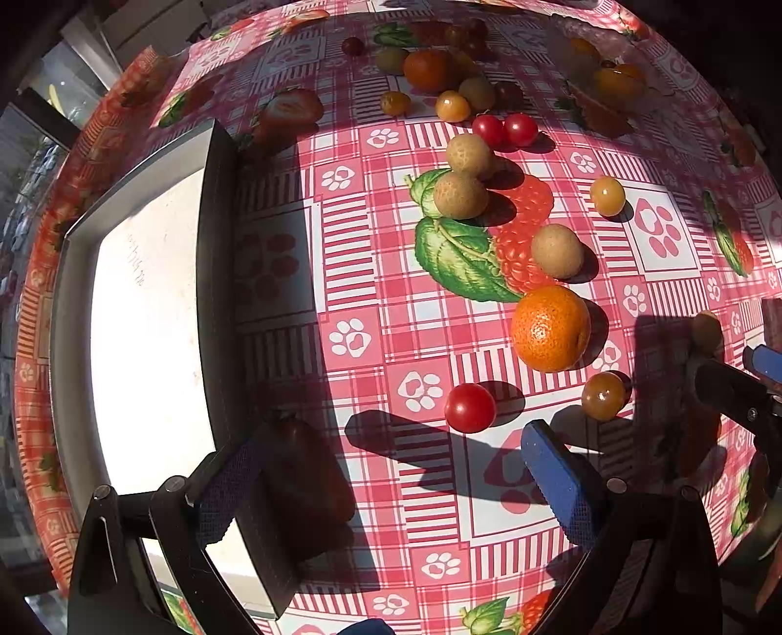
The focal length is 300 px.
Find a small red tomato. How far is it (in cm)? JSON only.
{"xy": [470, 409], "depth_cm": 11.3}
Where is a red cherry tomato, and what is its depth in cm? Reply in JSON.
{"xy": [487, 126], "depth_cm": 13.9}
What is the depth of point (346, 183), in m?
0.155
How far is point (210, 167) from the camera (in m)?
0.128
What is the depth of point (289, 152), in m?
0.164
